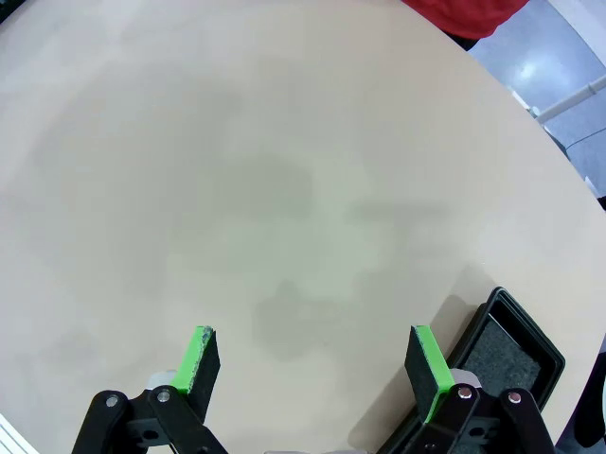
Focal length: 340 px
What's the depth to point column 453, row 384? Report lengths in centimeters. That's 9.3 centimeters.
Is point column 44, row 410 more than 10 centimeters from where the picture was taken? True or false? true
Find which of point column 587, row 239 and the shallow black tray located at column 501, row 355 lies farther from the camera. Point column 587, row 239 is deeper.
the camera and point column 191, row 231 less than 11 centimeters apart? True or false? false
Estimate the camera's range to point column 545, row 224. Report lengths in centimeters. Somewhere near 30.8 centimeters.
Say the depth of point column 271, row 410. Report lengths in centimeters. About 23.9 centimeters.
